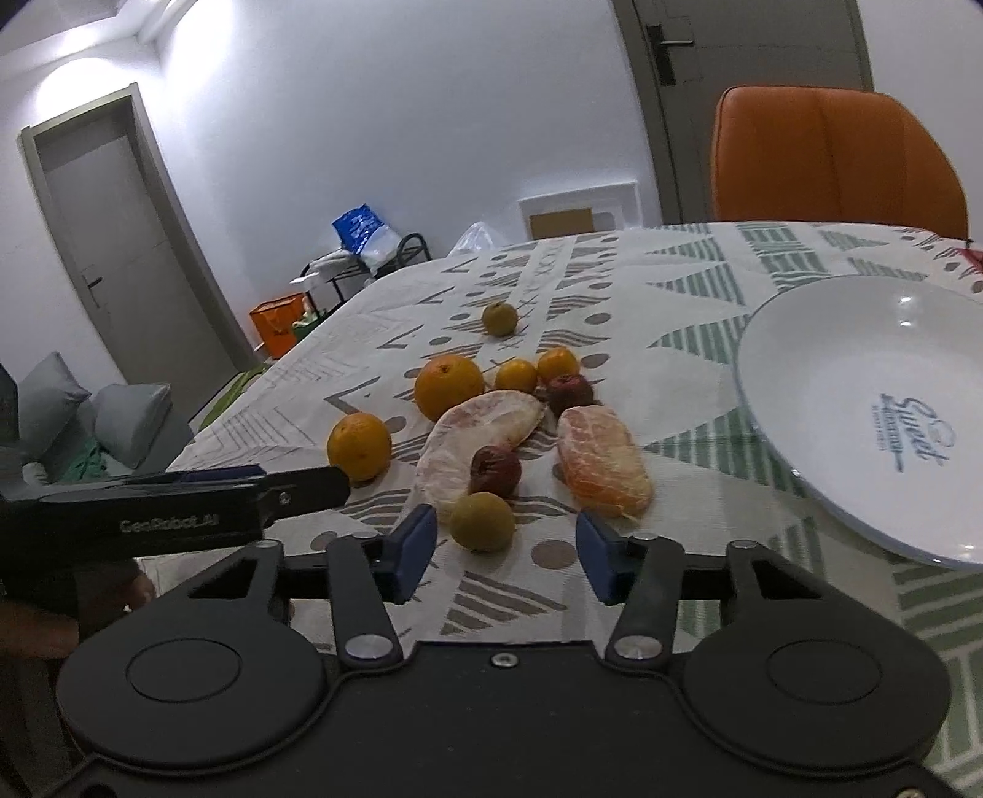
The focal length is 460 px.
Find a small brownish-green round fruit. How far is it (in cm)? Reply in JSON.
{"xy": [483, 522], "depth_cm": 18.3}
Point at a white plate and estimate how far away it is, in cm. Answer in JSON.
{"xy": [861, 375], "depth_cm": 19.1}
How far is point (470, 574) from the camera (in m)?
0.182
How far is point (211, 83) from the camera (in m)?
1.562
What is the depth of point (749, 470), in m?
0.180
